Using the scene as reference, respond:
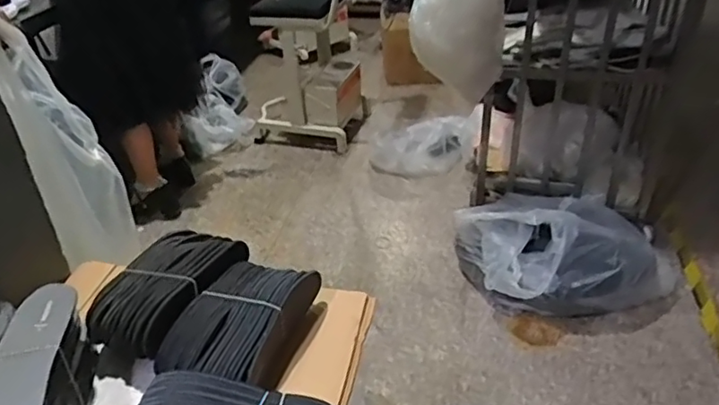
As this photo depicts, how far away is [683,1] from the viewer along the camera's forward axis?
1.549 metres

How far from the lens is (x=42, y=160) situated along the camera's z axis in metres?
0.880

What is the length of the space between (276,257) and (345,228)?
1.089ft

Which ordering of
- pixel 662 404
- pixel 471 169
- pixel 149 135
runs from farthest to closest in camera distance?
1. pixel 471 169
2. pixel 149 135
3. pixel 662 404

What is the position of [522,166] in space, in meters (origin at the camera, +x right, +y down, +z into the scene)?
(0.524, -0.117, 1.868)

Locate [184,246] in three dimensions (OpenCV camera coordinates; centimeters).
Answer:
(-23.7, 6.0, 78.3)

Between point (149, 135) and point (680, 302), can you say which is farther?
point (149, 135)

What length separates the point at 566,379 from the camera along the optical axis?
1.420 m

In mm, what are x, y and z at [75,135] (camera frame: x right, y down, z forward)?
(-472, -111, 964)

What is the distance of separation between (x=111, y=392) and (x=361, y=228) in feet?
4.548

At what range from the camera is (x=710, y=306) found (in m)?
1.614

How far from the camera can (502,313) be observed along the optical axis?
159.3 cm

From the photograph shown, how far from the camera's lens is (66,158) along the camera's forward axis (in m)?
0.907

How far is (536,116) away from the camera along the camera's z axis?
6.743ft

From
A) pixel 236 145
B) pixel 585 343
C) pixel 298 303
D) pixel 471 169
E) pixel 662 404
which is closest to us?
pixel 298 303

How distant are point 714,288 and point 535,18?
0.960 meters

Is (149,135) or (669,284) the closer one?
(669,284)

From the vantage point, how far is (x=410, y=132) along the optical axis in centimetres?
248.8

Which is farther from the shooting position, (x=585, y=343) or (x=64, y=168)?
(x=585, y=343)

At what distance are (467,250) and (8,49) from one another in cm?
126.2

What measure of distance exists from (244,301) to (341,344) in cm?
16.1

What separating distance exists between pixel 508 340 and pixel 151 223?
1290 mm

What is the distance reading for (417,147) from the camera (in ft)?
7.893
